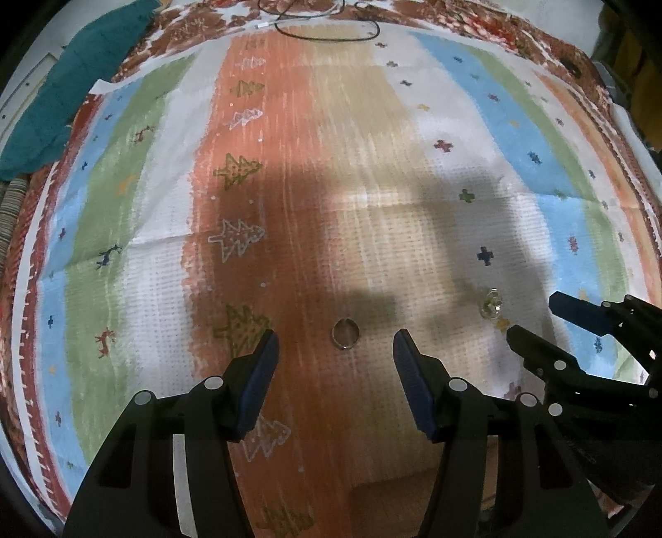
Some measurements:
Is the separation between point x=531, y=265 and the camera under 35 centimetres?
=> yes
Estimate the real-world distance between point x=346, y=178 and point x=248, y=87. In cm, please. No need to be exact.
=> 18 centimetres
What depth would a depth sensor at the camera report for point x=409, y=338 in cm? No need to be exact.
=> 11 centimetres
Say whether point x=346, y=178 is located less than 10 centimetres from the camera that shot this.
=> no
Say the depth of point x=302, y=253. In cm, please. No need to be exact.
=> 17 centimetres
